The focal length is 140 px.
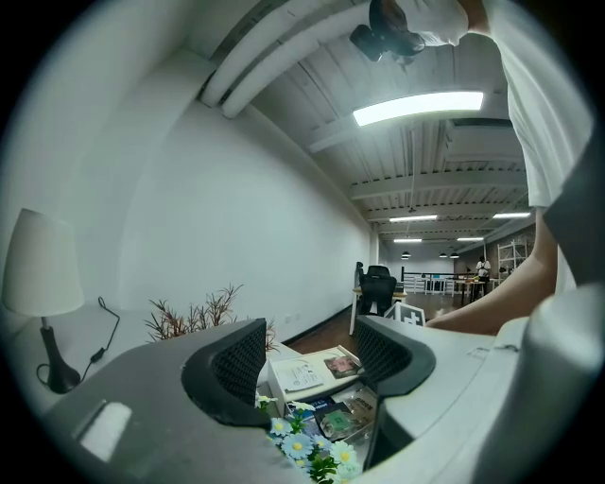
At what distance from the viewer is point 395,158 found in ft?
6.344

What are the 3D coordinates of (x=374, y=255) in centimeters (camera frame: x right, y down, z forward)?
(216.8, 41.0, 406.6)

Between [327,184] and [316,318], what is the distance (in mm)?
2166

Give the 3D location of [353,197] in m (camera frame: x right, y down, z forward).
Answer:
(1.061, -0.969, 2.888)

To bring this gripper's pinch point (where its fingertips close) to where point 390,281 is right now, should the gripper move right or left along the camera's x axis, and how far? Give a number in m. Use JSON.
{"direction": "right", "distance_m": 1.051}

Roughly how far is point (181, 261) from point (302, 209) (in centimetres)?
142.6

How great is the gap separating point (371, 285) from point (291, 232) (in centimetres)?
119.4

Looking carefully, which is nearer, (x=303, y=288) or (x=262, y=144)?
(x=262, y=144)

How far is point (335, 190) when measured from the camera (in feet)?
8.333

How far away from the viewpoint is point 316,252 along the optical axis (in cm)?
202.3

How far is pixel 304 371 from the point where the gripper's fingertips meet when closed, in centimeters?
31.7

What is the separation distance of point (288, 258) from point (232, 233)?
27.52 inches

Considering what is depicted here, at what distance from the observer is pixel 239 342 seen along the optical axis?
73 millimetres

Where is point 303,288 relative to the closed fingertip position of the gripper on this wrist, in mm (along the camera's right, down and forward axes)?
(-2, 547, 1675)

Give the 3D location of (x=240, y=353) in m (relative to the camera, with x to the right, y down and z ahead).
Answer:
(-0.039, 0.069, 0.071)

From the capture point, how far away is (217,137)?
37.45 inches

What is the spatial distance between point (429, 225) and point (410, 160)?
2.649 m

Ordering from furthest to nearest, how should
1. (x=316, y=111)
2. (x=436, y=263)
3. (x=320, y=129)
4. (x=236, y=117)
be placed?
(x=436, y=263)
(x=320, y=129)
(x=316, y=111)
(x=236, y=117)

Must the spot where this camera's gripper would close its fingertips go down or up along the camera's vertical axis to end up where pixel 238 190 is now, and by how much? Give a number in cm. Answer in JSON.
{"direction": "up", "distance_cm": 50.4}

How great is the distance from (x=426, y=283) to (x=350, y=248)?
2.850 meters

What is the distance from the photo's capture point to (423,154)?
167.4 cm

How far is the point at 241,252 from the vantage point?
1154mm

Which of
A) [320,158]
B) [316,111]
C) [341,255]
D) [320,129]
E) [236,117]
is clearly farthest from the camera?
[341,255]

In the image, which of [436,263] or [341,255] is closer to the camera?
[341,255]

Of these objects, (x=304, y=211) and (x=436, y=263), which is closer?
(x=304, y=211)

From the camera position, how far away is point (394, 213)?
3540 mm

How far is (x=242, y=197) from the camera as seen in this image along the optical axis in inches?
46.02
